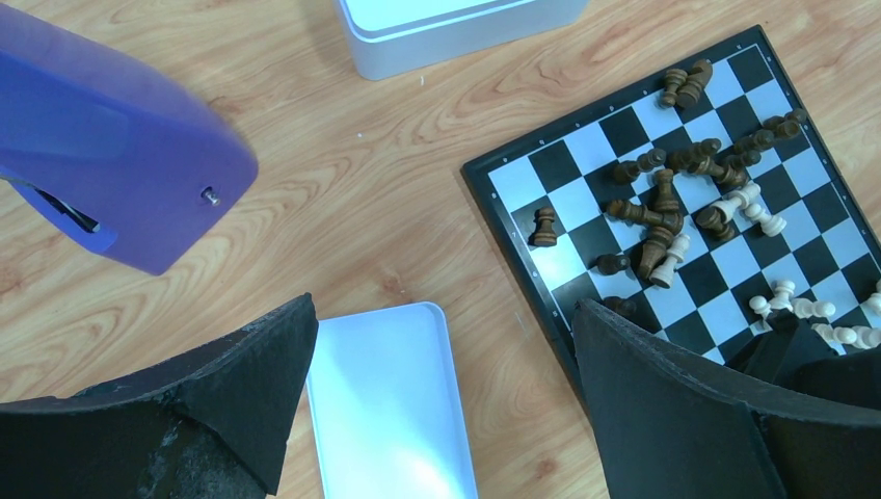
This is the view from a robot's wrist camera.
[request] Would you need to slide right to line up with the pale pawn at (x=662, y=274)? Answer yes or no.
[reply] Yes
[request] How far forward must the end effector still travel before its fingertips draw even with the board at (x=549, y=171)? Tell me briefly.
[reply] 17.6 cm or so.
[request] How far are the fingers' ends from the white plastic tray at (x=380, y=382)? Tell me briefly.
[reply] The gap is 18.8 cm.
[request] Right or left: which way to slide the gripper toward the board? Tell me briefly.
[reply] My answer: right.
